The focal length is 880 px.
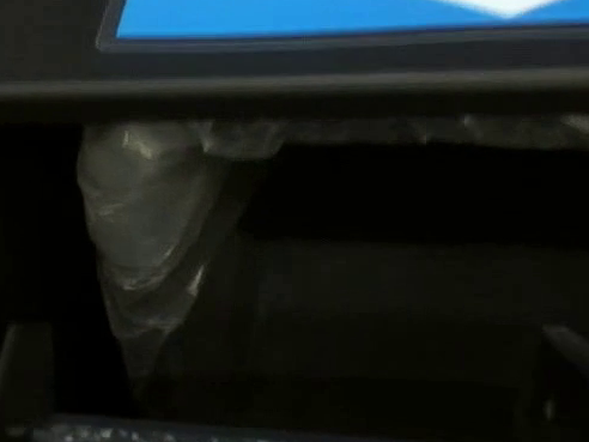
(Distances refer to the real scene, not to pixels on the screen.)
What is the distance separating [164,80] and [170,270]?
158 mm

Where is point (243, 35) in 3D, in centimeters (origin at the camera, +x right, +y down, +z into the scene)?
(-1.9, -6.8, 32.5)

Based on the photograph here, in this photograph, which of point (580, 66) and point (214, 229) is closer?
point (580, 66)

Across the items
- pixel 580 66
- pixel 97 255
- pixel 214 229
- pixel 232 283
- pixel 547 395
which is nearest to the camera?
pixel 547 395

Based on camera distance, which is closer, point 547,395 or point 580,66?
point 547,395

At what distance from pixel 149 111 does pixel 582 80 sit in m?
0.145

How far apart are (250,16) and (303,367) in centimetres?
33.6

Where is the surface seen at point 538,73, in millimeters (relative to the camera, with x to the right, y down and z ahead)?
(77, -48, 307)

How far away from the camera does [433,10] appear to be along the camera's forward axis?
1.070ft

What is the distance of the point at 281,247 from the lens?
627mm

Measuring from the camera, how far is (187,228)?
17.58 inches

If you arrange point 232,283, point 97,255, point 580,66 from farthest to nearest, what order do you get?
point 232,283
point 97,255
point 580,66

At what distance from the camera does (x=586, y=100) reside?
0.313 m

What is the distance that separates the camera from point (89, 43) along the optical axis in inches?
12.89

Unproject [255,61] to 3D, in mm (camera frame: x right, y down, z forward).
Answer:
(-14, -57, 317)

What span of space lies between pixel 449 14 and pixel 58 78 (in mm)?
141

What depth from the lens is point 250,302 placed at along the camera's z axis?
622mm

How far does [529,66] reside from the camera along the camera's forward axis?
0.308m

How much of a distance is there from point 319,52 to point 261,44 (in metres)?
0.021

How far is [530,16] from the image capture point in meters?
0.321

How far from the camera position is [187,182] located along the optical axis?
0.426 metres

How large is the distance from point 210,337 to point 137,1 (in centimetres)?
30.2
